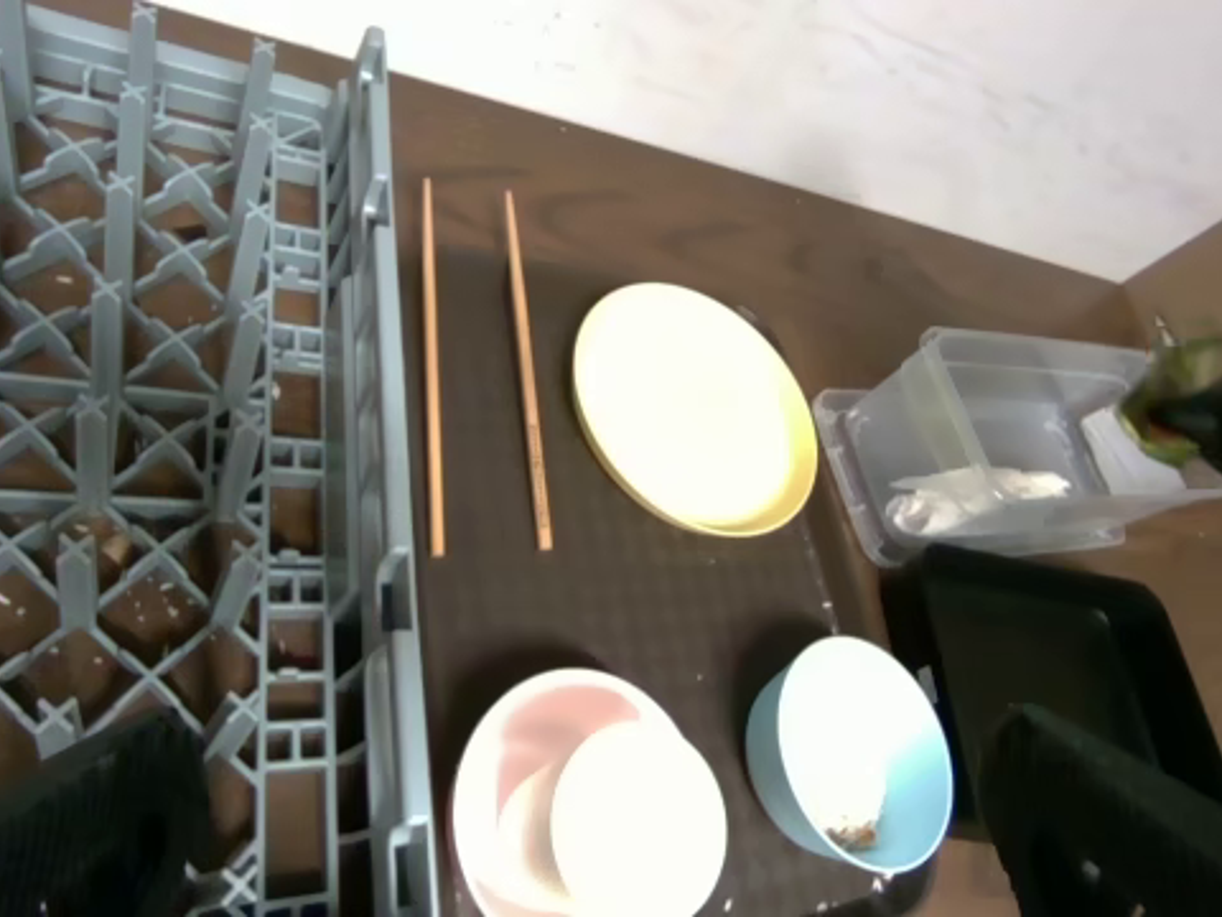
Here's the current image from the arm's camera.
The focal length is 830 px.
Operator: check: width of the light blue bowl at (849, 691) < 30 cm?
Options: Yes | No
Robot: Yes
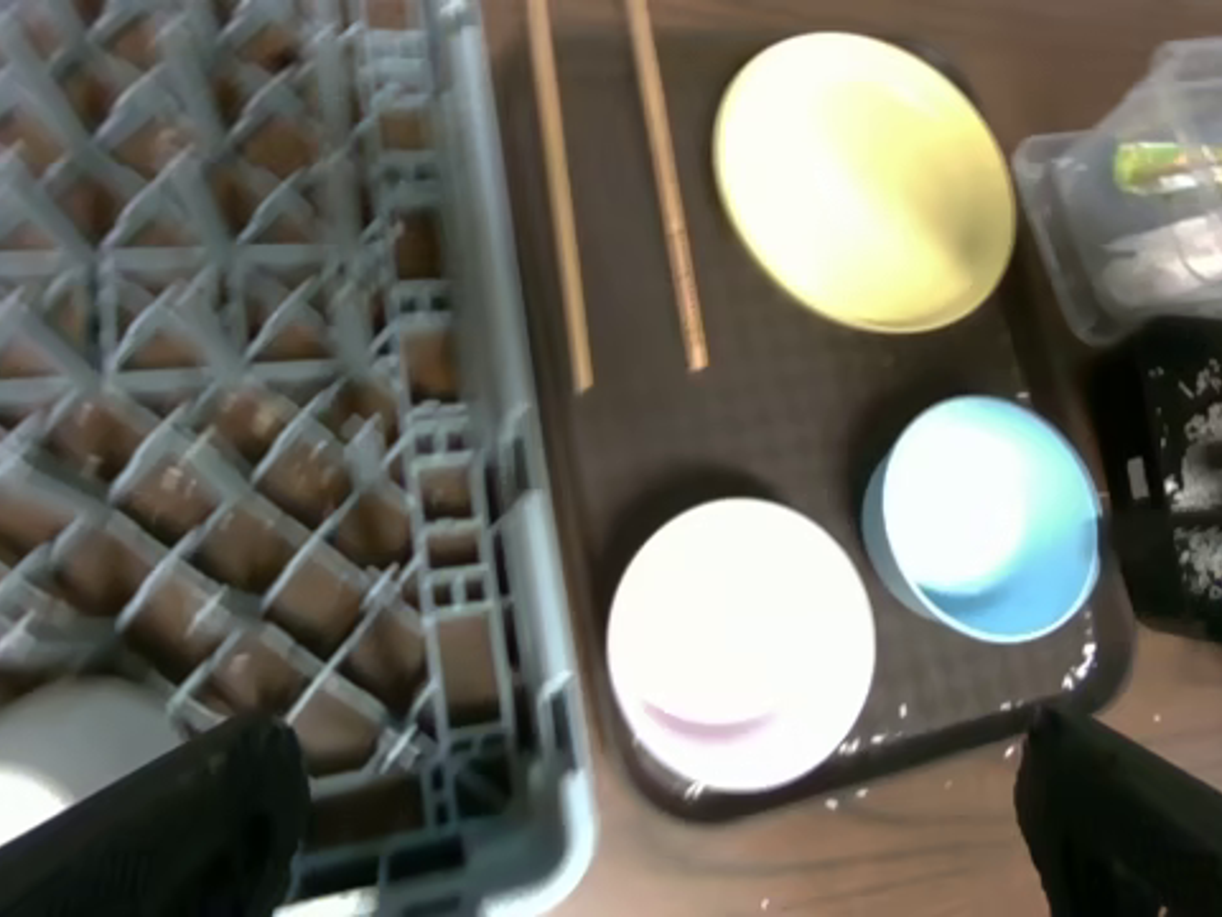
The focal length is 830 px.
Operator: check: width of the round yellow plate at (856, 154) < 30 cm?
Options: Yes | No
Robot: Yes
